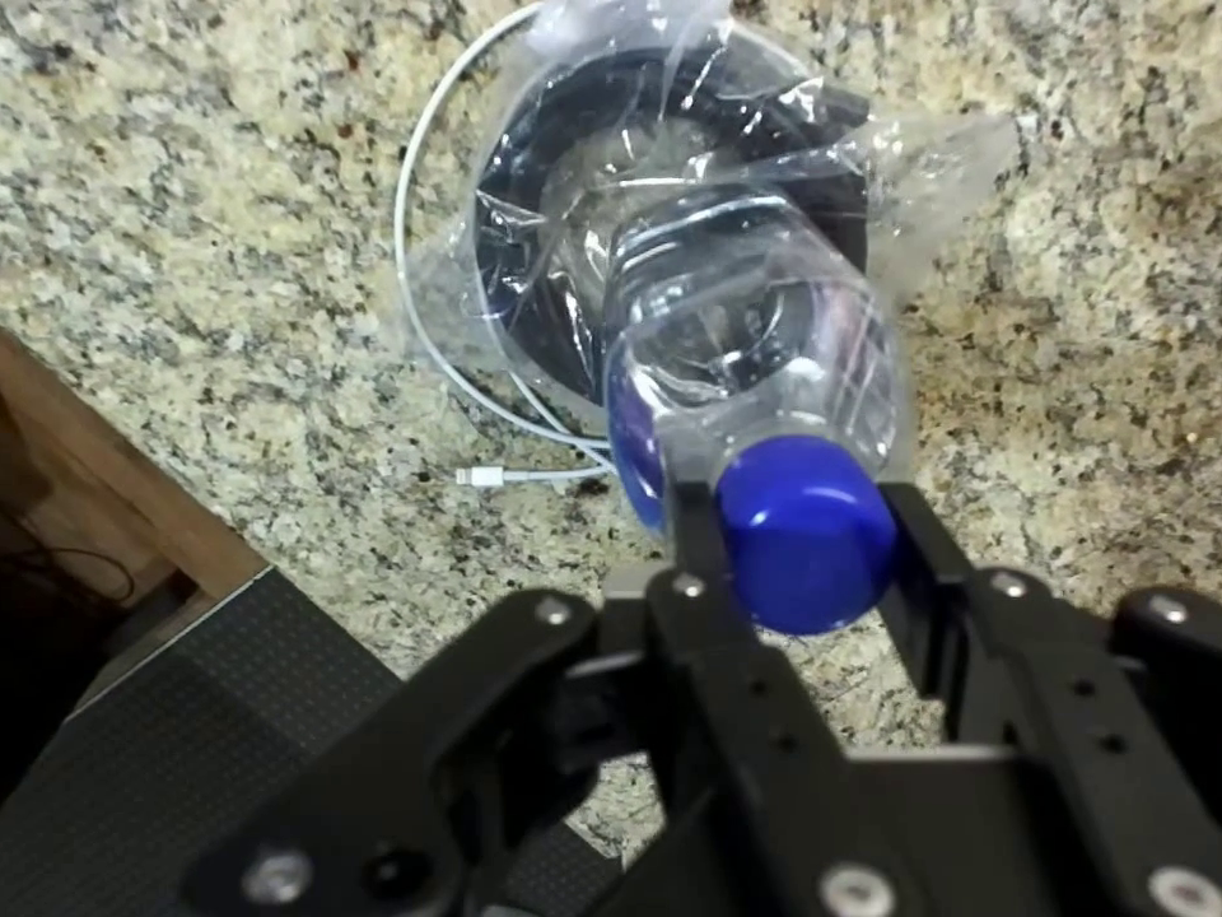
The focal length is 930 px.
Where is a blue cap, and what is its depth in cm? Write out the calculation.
Pixel: (810, 530)
Endpoints: (792, 435), (828, 629)
Size in the image = √((828 - 792)² + (629 - 435)²) = 197 px
True size ≈ 3.5 cm
Distance from the camera = focal length · true size / size in the image = 930 · 3.5 / 197 = 16.5 cm
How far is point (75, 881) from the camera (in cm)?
157.7
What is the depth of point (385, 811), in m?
0.087
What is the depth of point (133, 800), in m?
1.492
